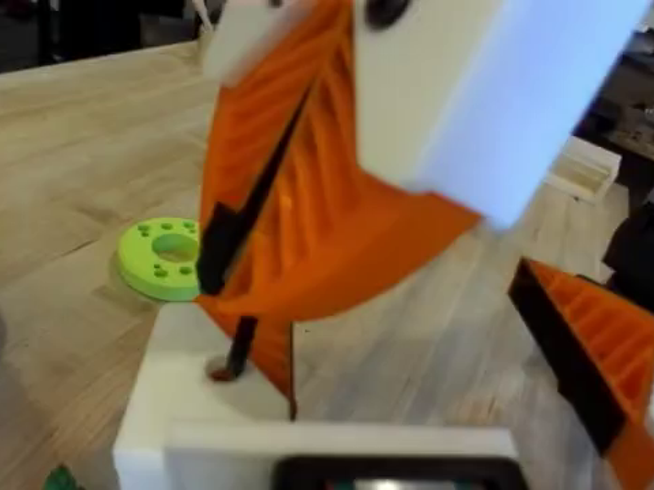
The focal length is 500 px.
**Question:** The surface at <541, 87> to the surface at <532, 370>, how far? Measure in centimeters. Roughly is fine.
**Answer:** 39

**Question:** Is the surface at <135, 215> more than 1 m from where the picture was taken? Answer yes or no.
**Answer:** No

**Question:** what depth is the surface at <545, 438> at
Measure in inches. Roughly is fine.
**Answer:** 15

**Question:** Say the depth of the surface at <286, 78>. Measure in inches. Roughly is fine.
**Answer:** 5

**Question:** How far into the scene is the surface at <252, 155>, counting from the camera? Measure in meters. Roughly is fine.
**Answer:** 0.14

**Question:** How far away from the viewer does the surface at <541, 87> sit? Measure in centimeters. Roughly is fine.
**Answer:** 9

